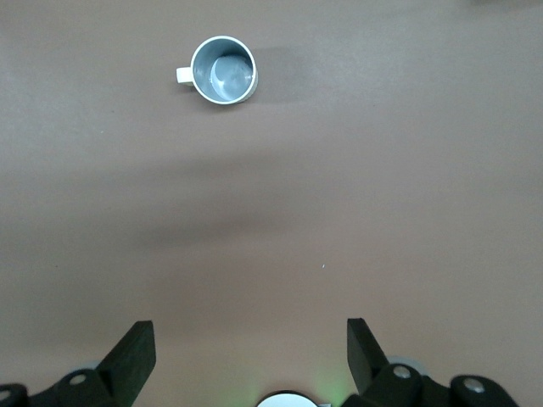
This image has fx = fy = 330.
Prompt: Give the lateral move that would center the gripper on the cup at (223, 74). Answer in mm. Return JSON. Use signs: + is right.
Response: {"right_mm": -63}

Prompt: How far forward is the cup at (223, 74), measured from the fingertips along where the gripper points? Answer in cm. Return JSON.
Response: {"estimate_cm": 37.1}

